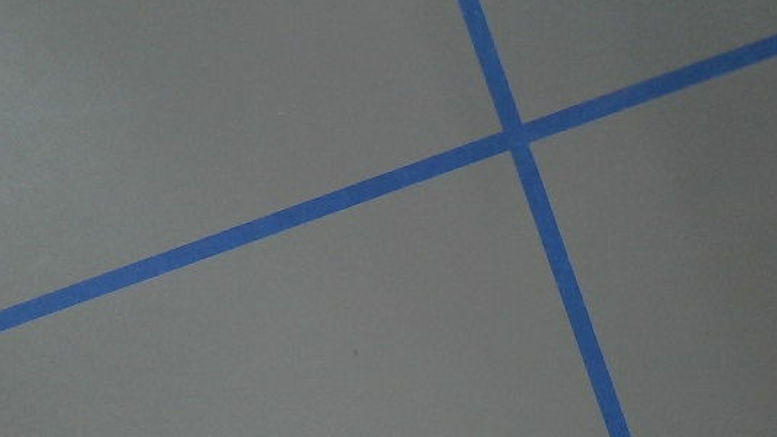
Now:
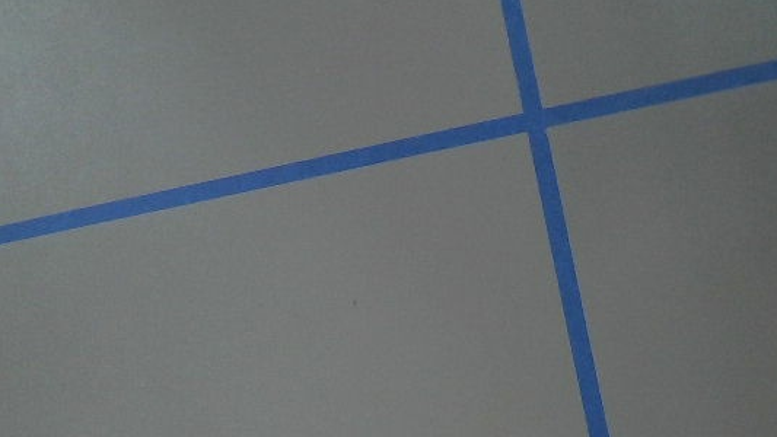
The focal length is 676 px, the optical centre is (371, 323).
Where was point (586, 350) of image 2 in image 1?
[601, 367]
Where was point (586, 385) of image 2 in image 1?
[606, 402]
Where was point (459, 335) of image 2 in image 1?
[470, 371]
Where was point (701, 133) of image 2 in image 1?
[687, 128]
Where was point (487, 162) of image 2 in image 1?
[473, 187]
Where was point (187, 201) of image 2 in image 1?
[161, 270]
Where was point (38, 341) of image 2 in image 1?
out of view
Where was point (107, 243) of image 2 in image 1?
[81, 327]
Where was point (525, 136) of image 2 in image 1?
[508, 154]
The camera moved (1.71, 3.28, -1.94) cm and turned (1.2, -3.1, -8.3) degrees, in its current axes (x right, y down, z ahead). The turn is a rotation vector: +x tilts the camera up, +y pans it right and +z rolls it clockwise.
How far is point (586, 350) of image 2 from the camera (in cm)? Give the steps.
In image 1: (601, 367)
Lens distortion: small
Corrected for the turn = (601, 367) rotated by (-1.2, 3.1, 8.3) degrees = (633, 418)
Shift in y = 418 - 350 = 68 px
Pixels from centre = 418 - 323 = 95 px
Depth = (focal length · move down - pixels from centre · move ahead) / shift = (676 · 3.28 - 95 · (-1.94)) / 68 = (2217.28 - (-184.3)) / 68 = 2401.58 / 68 = 35.3 cm
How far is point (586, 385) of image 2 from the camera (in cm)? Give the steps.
In image 1: (606, 402)
Lens distortion: small
Corrected for the turn = (606, 402) rotated by (-1.2, 3.1, 8.3) degrees = (633, 455)
Shift in y = 455 - 385 = 70 px
Pixels from centre = 455 - 323 = 132 px
Depth = (focal length · move down - pixels from centre · move ahead) / shift = (676 · 3.28 - 132 · (-1.94)) / 70 = (2217.28 - (-256.08)) / 70 = 2473.36 / 70 = 35.3 cm
